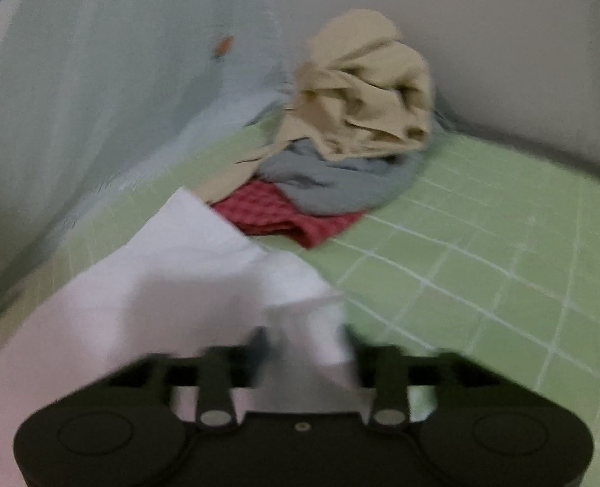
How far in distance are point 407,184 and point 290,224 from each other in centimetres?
11.2

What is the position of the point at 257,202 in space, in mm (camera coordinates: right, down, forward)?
(-37, -36, 256)

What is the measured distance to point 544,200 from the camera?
0.194 m

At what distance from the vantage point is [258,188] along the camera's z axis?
0.273m

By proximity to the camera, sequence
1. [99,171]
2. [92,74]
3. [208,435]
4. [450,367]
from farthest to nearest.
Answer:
[99,171]
[92,74]
[450,367]
[208,435]

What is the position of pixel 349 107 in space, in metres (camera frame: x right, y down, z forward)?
(0.047, -0.132, 0.263)

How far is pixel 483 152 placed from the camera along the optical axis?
27.2 cm

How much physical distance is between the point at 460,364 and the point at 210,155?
0.455 meters

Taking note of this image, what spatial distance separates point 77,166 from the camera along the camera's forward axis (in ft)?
1.169

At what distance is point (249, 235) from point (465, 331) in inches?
7.08

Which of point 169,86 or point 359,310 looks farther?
point 169,86

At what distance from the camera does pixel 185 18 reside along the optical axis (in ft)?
1.211

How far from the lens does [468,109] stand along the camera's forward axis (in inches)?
12.51

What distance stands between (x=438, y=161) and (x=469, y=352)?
8.28 inches

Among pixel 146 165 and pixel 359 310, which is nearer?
pixel 359 310

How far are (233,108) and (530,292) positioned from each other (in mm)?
539

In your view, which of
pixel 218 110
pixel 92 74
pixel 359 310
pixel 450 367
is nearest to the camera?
pixel 450 367

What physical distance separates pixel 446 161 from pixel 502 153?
7.8cm

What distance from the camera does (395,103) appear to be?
24.5 cm

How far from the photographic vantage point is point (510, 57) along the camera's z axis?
22.4 cm

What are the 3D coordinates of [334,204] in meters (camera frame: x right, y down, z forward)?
(0.026, -0.030, 0.228)

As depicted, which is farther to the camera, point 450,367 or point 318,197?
point 318,197

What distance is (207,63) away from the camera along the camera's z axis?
0.443 meters
